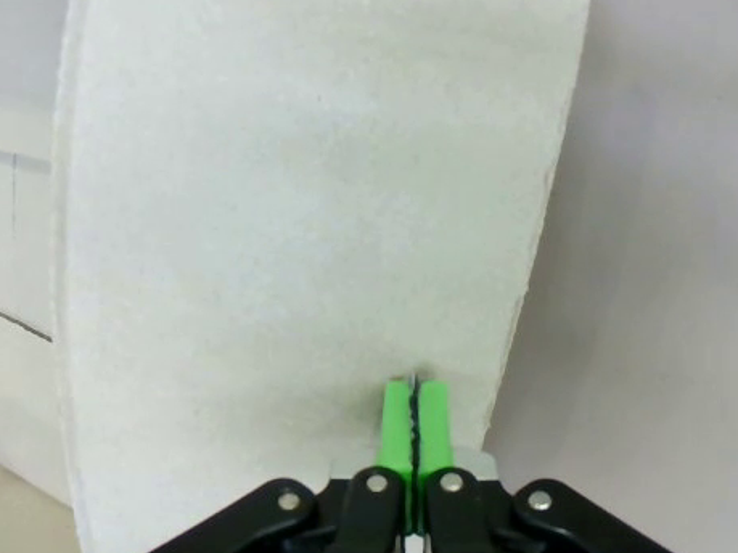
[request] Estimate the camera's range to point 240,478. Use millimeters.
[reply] 151 mm or so.
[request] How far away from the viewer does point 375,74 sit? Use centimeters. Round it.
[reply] It's 12 cm away.
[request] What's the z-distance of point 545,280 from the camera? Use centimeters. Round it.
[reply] Around 21 cm.
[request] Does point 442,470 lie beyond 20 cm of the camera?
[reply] no
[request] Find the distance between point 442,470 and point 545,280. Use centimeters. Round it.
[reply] Looks like 12 cm.
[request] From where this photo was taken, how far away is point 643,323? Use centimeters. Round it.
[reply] About 20 cm.
